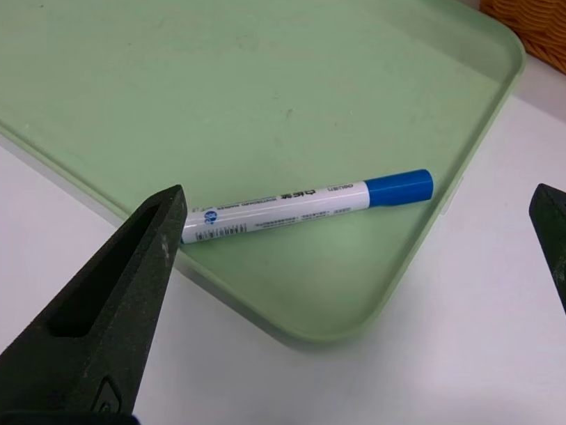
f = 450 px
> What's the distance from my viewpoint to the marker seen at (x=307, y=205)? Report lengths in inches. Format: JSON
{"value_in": 9.3}
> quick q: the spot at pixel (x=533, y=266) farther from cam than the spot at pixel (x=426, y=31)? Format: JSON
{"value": false}
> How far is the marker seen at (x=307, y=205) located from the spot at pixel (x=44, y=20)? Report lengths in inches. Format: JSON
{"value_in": 8.7}
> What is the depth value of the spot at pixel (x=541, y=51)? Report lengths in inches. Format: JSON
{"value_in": 12.2}
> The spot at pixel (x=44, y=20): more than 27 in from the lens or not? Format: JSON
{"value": false}
